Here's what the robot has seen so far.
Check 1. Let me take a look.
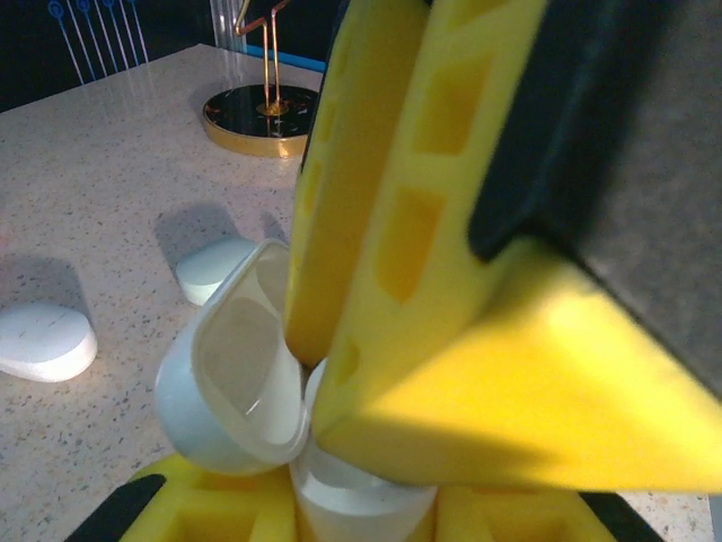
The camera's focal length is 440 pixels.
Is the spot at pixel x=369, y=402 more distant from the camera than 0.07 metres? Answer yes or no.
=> no
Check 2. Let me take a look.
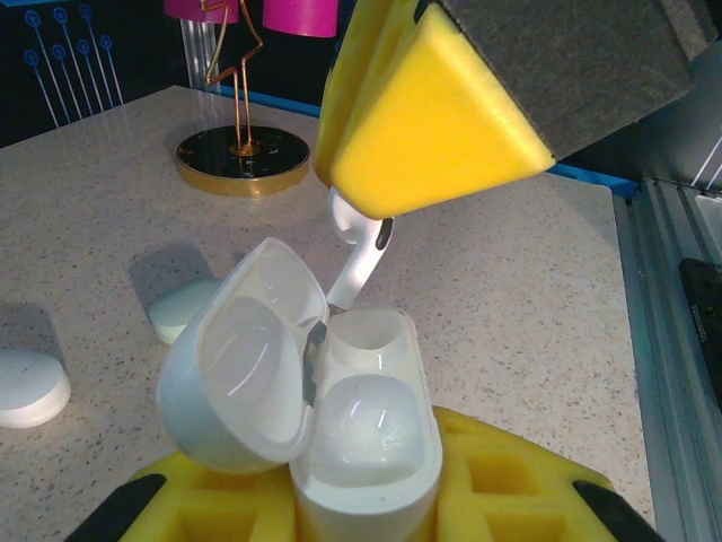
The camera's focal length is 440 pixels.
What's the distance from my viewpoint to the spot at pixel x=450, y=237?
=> Around 0.451 metres.
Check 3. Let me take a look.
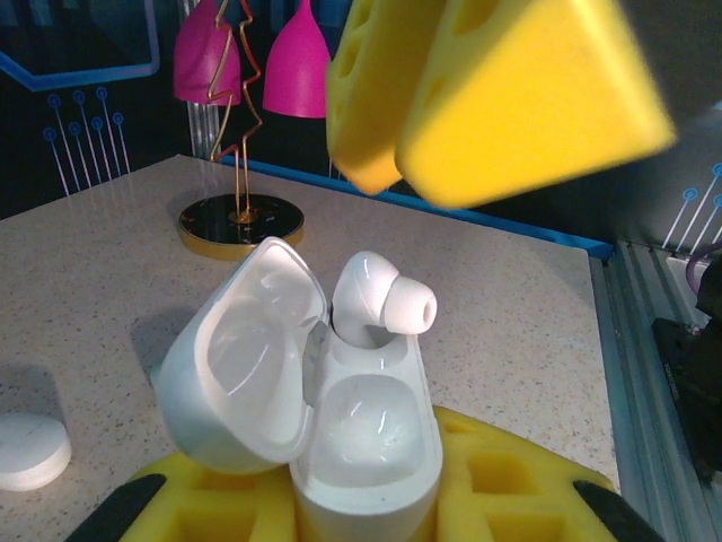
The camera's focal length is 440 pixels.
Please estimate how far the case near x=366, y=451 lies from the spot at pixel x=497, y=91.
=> Looks like 0.055 metres.
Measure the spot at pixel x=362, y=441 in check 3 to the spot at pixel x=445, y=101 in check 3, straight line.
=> 0.052 metres
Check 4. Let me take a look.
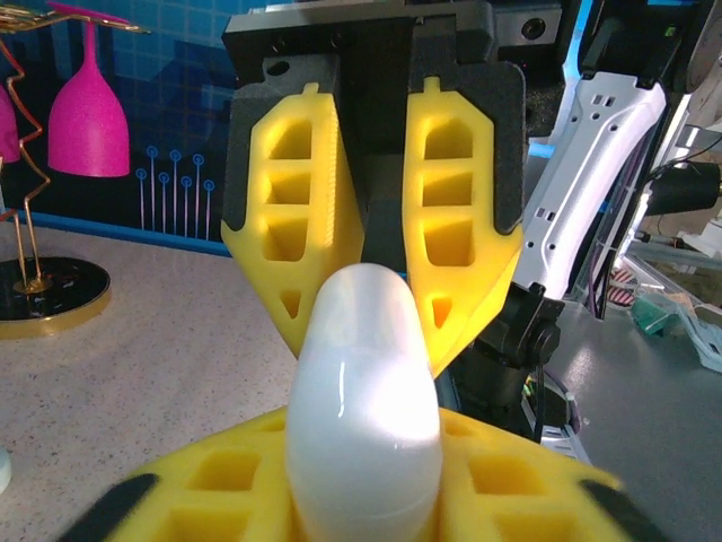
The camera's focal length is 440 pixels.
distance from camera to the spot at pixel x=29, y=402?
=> Estimated at 0.376 metres.
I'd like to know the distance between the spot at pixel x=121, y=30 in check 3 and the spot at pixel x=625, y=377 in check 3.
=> The distance is about 0.779 metres.
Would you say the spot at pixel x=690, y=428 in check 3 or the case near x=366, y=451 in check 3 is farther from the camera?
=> That's the spot at pixel x=690, y=428 in check 3.
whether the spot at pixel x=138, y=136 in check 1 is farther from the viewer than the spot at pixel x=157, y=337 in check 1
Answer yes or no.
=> yes
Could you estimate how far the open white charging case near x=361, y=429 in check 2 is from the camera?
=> 0.060 metres, roughly.
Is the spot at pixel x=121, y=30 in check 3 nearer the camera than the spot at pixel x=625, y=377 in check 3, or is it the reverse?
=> The spot at pixel x=625, y=377 in check 3 sits closer.
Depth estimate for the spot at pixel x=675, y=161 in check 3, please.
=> Roughly 0.581 metres from the viewpoint.
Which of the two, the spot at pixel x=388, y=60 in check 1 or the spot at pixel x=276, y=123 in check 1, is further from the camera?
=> The farther one is the spot at pixel x=276, y=123 in check 1.
